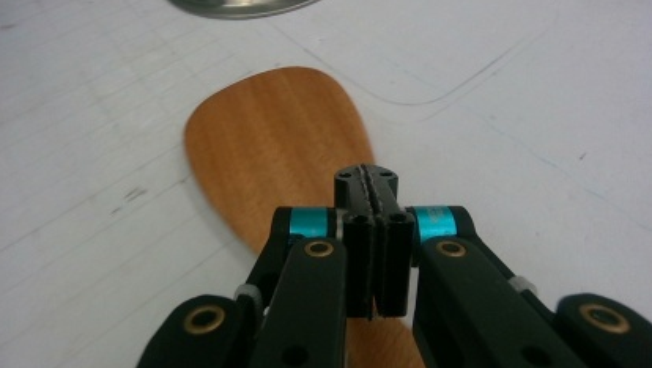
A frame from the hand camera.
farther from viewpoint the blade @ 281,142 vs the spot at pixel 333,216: The blade @ 281,142.
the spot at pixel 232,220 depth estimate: 5.0 inches.
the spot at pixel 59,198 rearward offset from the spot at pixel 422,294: 2.9 inches.
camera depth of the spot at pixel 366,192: 3.4 inches.
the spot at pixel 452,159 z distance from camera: 5.4 inches.
